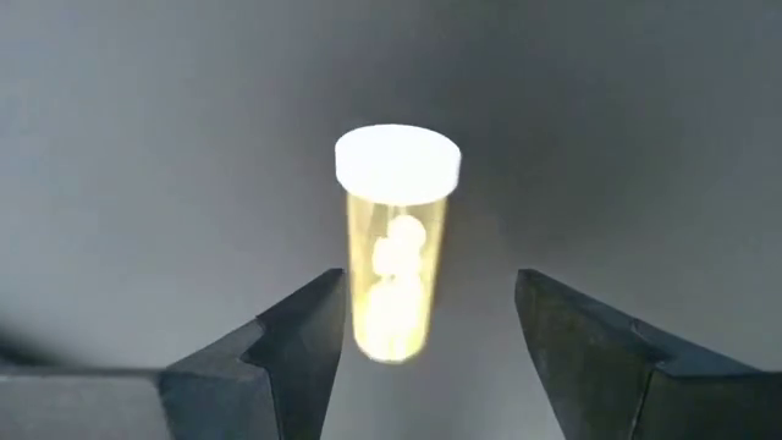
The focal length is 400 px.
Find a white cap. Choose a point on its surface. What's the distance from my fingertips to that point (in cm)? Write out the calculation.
Where the fingertips would meet: pixel (430, 292), depth ~ 11.0 cm
White cap: pixel (397, 159), depth ~ 9.2 cm
Ahead = object depth - fingertip depth = 9.2 - 11.0 = -1.8 cm
Right of the fingertips ~ -0.9 cm
Down from the fingertips ~ -3.4 cm
Total distance = sqrt(ahead**2 + right**2 + down**2) = sqrt((-1.8)**2 + (-0.9)**2 + (-3.4)**2) = 4.0 cm
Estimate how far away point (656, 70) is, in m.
0.087
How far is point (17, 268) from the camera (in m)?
0.146
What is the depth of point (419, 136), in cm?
9.8
